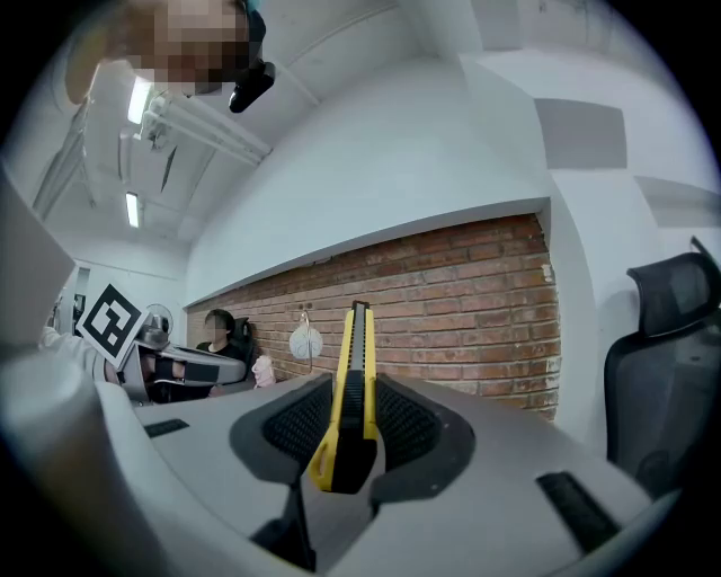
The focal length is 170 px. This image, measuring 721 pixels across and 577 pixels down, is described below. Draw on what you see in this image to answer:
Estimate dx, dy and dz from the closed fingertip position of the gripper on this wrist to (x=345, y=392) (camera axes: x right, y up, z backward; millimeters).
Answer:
(-2, -14, 3)

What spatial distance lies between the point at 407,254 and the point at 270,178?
4.214ft

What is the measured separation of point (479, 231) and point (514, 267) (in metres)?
0.178

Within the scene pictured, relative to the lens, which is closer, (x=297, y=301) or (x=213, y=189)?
(x=297, y=301)

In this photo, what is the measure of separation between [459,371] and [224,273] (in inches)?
71.70

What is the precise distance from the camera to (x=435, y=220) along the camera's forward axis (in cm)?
51.2

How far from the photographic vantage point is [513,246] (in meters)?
0.464

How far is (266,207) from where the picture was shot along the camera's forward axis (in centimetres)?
107.0

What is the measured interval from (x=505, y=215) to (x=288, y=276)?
43.49 inches

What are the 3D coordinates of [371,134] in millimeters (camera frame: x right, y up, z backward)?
(64, 794, -681)

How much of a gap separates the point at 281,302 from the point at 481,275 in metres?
1.055

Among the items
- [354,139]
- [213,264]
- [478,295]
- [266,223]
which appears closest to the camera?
[478,295]

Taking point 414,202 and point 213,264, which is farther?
point 213,264

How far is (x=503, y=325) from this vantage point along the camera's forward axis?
0.458 meters

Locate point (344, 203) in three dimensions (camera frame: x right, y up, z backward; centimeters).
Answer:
(-6.3, 38.2, -68.9)

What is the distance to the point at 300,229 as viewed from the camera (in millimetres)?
815

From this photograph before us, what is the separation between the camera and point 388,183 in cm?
59.1

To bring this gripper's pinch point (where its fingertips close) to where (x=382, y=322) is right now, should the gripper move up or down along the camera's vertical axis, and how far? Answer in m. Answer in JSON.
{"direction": "down", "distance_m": 0.074}

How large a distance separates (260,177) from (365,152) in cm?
119.7

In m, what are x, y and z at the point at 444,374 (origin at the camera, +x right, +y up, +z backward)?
(0.302, -0.293, -0.528)

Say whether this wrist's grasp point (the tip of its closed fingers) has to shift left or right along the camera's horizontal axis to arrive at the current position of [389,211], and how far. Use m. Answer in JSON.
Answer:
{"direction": "right", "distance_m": 0.117}

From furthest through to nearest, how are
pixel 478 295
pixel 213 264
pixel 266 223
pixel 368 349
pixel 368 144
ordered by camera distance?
pixel 213 264 > pixel 266 223 > pixel 368 144 > pixel 478 295 > pixel 368 349

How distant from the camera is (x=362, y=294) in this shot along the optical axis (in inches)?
29.20

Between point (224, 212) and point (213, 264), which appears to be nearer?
point (213, 264)

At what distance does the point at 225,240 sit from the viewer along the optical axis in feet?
4.805

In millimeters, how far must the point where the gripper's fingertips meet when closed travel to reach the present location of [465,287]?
579

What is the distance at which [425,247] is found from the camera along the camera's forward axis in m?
0.628
